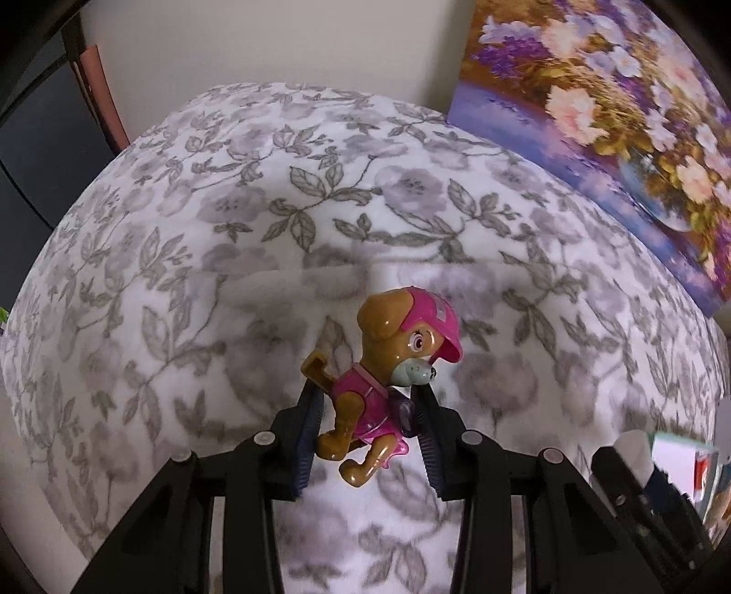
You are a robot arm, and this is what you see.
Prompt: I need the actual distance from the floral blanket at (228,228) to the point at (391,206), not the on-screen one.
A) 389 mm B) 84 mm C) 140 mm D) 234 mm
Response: C

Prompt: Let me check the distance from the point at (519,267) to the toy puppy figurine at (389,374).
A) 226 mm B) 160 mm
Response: B

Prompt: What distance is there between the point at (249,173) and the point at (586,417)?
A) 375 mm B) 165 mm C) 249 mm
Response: A

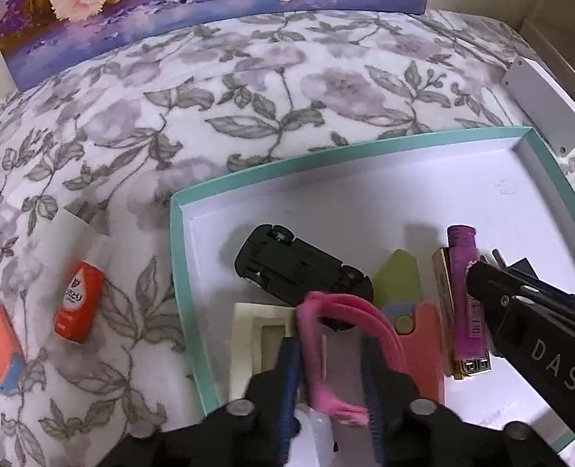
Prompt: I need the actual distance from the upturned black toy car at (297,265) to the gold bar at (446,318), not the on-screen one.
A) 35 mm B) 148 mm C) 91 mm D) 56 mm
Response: C

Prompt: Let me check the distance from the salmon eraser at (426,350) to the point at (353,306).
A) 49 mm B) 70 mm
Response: A

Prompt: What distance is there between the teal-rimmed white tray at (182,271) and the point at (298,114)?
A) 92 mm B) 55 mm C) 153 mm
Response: C

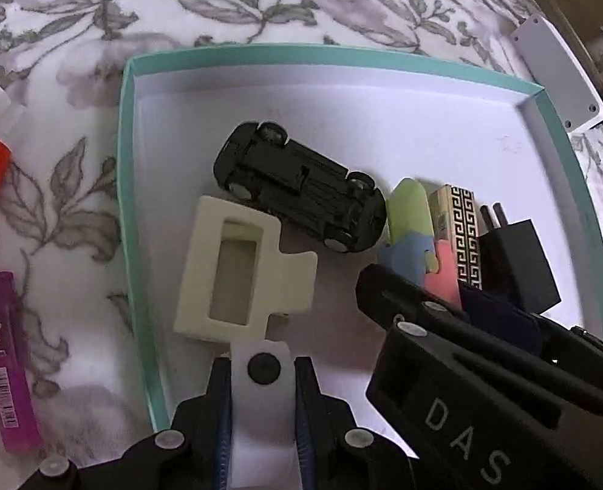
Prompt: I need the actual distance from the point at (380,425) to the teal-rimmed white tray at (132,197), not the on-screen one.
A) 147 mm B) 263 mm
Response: A

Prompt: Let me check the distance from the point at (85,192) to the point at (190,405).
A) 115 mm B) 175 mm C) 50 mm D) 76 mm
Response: A

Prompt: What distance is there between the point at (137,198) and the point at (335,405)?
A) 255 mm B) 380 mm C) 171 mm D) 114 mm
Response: D

